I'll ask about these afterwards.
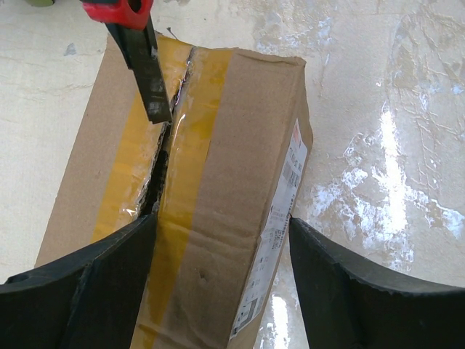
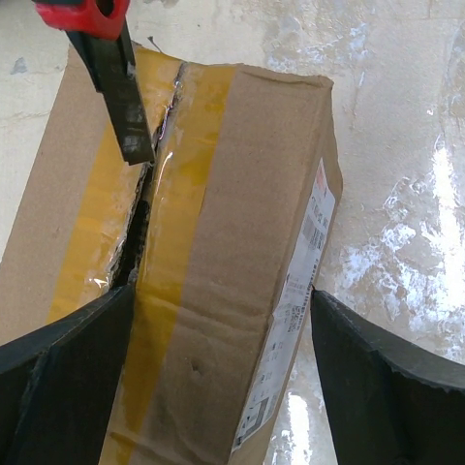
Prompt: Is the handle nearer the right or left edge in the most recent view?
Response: left

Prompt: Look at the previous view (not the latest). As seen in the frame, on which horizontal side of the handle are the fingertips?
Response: right

